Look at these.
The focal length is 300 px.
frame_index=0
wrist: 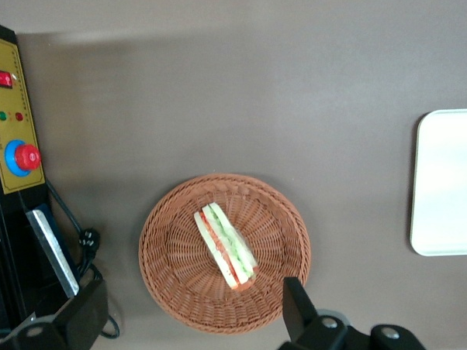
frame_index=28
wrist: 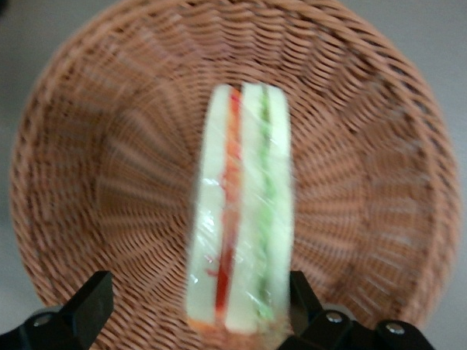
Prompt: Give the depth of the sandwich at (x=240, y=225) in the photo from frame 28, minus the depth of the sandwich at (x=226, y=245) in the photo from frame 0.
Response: -32.7 centimeters

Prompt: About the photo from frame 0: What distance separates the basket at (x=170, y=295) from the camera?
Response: 54.1 centimeters

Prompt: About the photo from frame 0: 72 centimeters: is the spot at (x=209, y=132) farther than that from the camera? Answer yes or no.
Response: No

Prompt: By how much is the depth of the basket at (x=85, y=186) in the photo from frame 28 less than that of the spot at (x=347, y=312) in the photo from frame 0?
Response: 34.2 centimeters

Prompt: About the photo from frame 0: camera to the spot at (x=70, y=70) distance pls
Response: 51.8 centimeters

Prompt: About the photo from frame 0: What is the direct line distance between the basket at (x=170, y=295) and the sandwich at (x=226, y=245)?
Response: 16.7 centimeters

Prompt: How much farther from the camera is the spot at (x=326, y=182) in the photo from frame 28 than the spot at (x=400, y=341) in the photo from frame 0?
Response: 13.1 centimeters

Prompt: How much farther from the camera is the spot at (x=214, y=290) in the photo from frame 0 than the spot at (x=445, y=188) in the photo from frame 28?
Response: 39.8 centimeters

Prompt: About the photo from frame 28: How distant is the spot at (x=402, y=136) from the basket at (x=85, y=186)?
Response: 23.4 centimeters

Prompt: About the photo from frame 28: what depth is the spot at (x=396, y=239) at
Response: 19.9 centimeters

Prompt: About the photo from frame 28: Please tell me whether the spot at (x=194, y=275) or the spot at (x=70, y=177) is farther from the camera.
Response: The spot at (x=70, y=177)

